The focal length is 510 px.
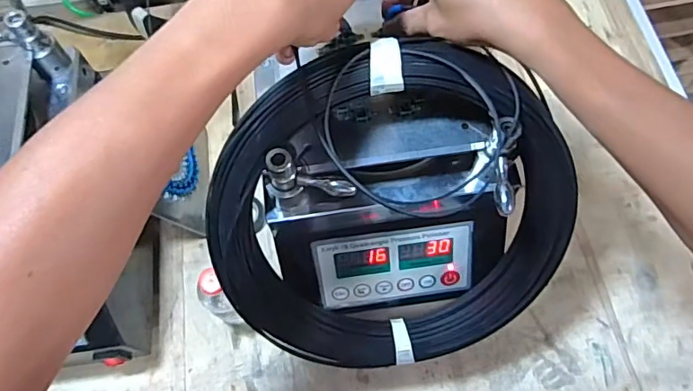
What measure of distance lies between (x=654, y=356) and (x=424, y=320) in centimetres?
30.8

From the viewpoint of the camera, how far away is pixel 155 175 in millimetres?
247

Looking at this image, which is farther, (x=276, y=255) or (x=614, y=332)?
(x=614, y=332)

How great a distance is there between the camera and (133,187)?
235 millimetres

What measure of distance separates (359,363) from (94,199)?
34.1 centimetres

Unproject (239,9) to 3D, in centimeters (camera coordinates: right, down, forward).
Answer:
(-5.8, -10.1, 27.6)

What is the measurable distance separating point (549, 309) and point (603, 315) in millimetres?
65

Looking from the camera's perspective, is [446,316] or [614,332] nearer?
[446,316]

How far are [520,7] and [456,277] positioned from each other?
271mm

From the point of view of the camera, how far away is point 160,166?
0.248m

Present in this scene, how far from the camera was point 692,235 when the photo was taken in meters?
0.331

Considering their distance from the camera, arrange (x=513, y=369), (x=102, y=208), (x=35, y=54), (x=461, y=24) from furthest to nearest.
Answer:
(x=513, y=369) → (x=35, y=54) → (x=461, y=24) → (x=102, y=208)

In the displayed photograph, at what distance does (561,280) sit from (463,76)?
0.378 metres

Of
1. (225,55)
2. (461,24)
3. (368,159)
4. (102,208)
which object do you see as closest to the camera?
(102,208)

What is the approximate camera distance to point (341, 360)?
489mm

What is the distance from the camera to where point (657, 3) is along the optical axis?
1.291 meters

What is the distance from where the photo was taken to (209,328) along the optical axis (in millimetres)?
631

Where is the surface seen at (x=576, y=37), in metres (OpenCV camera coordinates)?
(0.149, -0.103, 0.334)

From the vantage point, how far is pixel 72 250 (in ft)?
0.704

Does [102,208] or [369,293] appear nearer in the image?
[102,208]

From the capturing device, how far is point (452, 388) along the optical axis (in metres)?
0.597

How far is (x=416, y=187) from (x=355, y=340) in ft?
0.540

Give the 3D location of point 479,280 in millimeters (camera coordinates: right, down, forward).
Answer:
(134, 86, 518)
